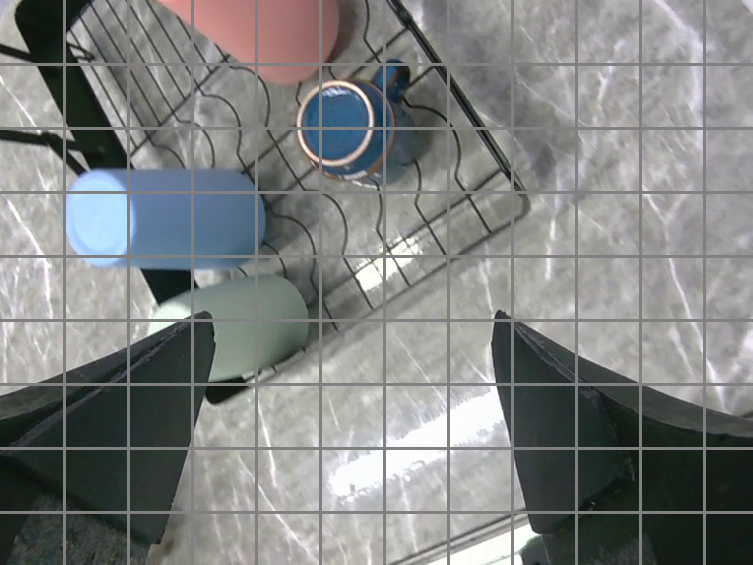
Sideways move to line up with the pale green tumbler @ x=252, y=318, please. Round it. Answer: Something like 8 cm left.
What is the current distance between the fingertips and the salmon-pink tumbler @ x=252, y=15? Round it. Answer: Close to 24 cm.
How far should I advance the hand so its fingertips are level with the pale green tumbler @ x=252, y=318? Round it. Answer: 11 cm in the pointing direction.
